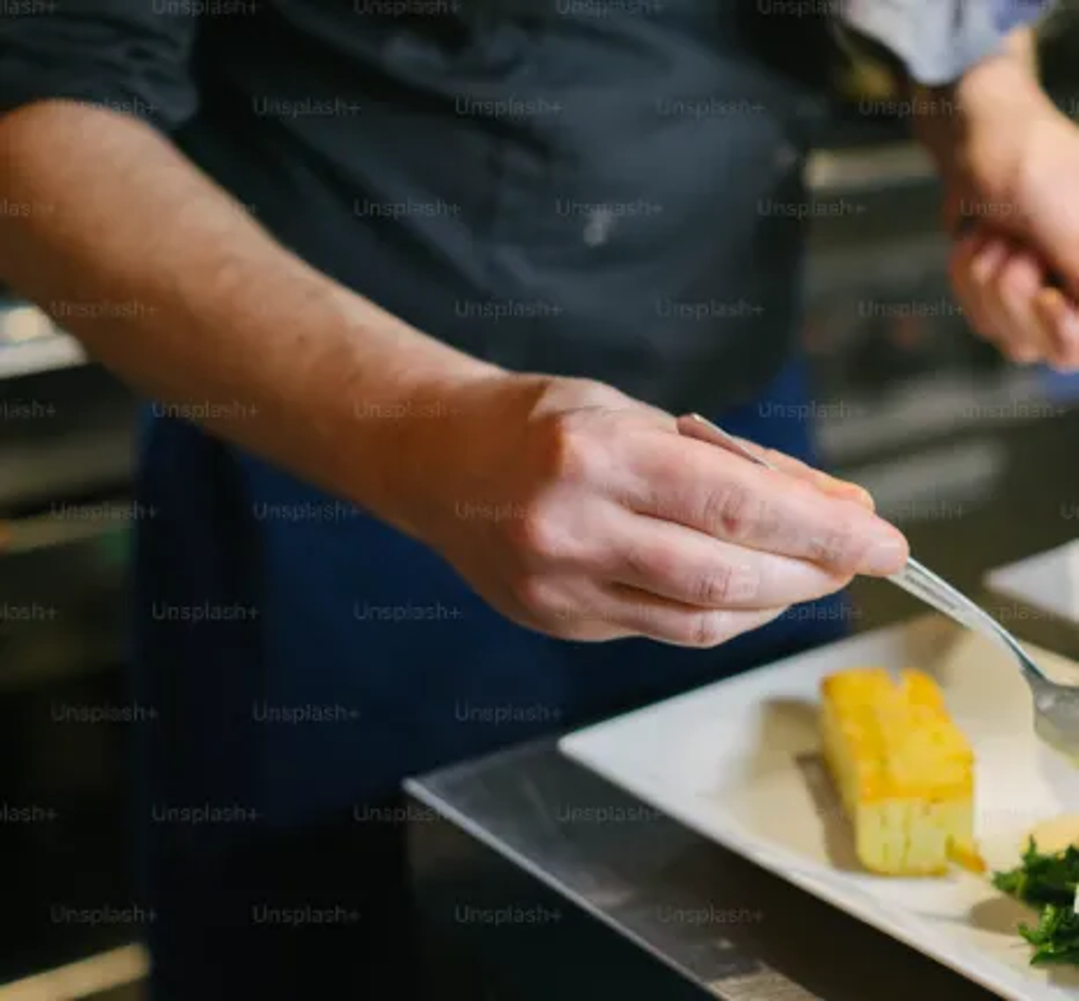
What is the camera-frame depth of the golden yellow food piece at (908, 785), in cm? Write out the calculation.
Opposite edges: (872, 668), (935, 875)
Physical size parallel to the image plane ≈ 8.1 cm
Apparent size = √((935 − 872)² + (875 − 668)²) = 216 px
Focal length ≈ 2980 px
Depth = focal length × physical size ÷ apparent size = 2980 × 8.1 ÷ 216 = 111.8 cm
